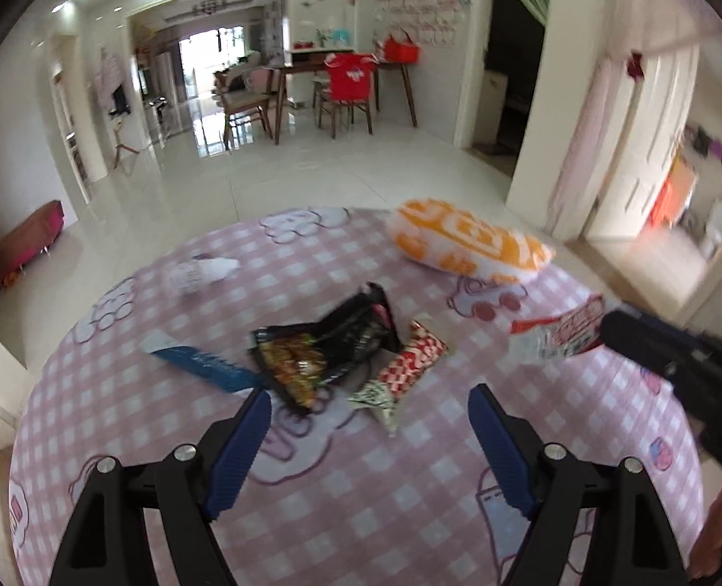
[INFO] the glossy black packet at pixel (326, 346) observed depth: 16.8cm.
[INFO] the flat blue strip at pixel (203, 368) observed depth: 15.4cm.
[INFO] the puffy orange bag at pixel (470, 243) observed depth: 18.8cm.
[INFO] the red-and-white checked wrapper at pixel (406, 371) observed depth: 15.8cm.
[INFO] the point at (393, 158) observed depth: 208.4cm.
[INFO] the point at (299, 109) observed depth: 328.1cm.
